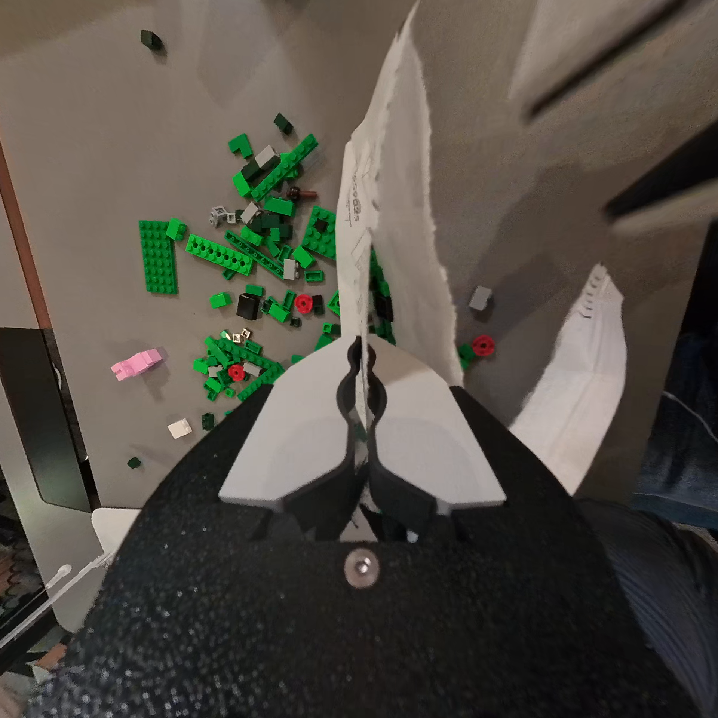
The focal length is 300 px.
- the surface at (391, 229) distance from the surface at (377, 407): 2.2 inches
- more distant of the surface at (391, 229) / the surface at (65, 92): the surface at (65, 92)
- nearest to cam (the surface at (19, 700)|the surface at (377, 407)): the surface at (377, 407)
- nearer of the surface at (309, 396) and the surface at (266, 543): the surface at (266, 543)
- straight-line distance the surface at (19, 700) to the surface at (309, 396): 154.5 inches
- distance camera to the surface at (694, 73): 6.7 inches
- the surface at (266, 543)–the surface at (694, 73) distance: 12.0 inches
